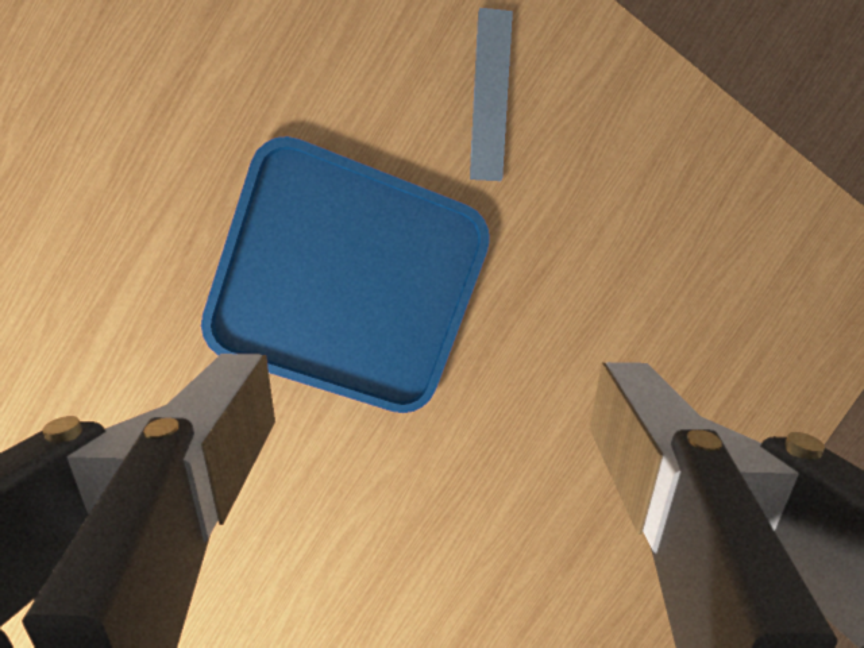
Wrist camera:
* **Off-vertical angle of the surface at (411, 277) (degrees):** 90°
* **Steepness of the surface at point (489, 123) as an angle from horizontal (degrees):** 0°
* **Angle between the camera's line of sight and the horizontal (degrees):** 79°
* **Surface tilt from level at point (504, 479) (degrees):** 0°
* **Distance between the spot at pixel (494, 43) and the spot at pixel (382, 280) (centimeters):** 22 cm
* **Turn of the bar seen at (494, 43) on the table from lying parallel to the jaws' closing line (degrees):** 89°
